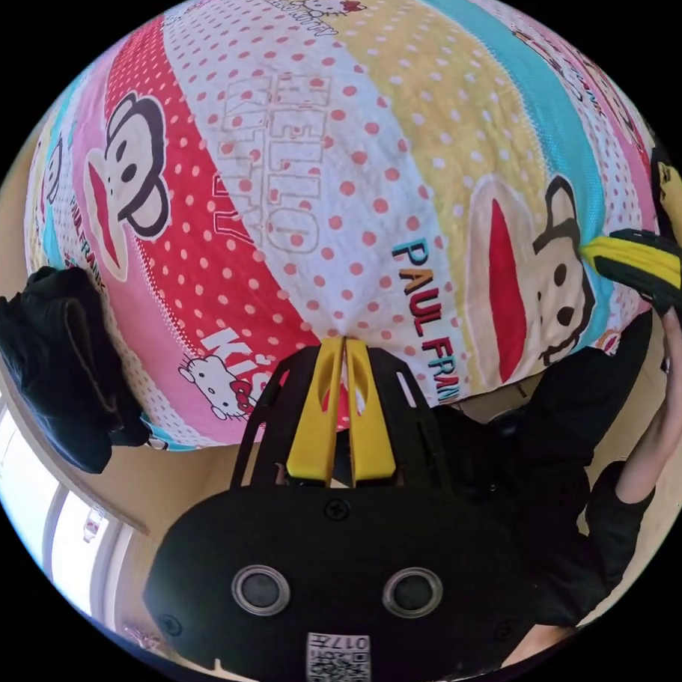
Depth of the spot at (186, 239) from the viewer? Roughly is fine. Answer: The spot at (186, 239) lies at roughly 114mm from the camera.
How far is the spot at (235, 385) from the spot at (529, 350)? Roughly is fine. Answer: The vector from the spot at (235, 385) to the spot at (529, 350) has a length of 256mm.
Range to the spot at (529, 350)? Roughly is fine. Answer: Along the camera's viewing axis, the spot at (529, 350) is 133mm out.
